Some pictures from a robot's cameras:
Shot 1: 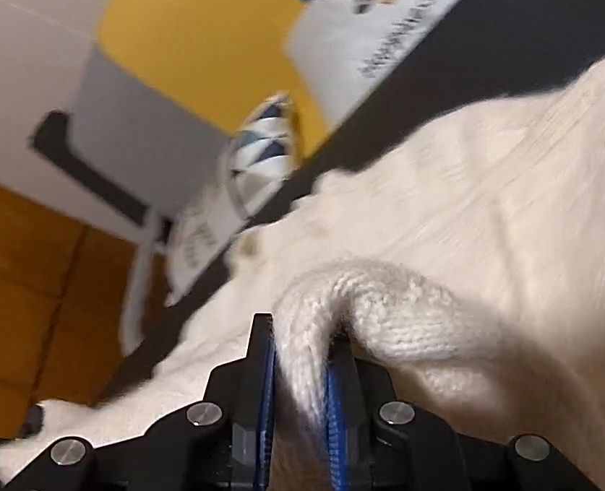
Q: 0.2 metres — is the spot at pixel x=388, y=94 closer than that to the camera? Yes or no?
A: No
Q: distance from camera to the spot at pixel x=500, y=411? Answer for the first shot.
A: Roughly 0.108 metres
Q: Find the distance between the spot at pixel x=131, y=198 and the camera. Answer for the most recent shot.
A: Roughly 1.312 metres
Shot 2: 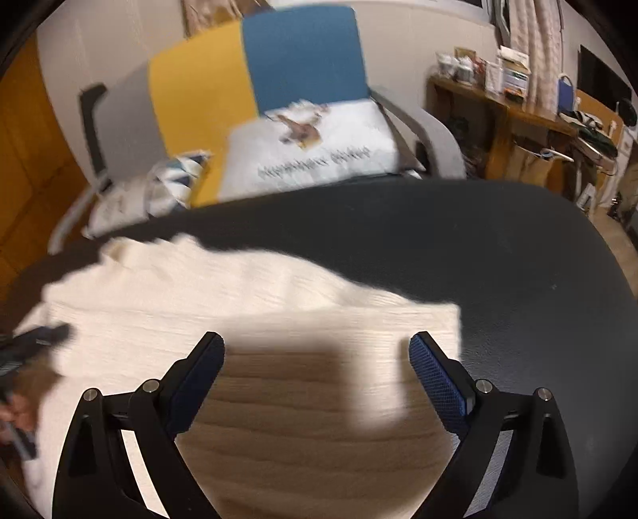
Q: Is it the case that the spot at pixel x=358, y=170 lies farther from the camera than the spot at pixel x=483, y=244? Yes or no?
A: Yes
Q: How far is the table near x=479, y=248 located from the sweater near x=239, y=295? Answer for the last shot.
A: Roughly 0.210 metres
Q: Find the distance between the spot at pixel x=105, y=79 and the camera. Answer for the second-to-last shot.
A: Roughly 1.005 metres
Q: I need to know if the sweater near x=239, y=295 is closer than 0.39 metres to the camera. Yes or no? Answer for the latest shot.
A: Yes
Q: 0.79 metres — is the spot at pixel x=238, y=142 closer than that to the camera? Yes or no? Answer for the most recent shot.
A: Yes
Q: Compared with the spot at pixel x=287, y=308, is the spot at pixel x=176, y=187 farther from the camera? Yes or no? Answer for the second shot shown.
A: Yes
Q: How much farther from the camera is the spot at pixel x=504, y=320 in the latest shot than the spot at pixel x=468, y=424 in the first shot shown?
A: 0.034 metres
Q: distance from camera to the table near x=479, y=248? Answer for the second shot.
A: Roughly 0.187 metres
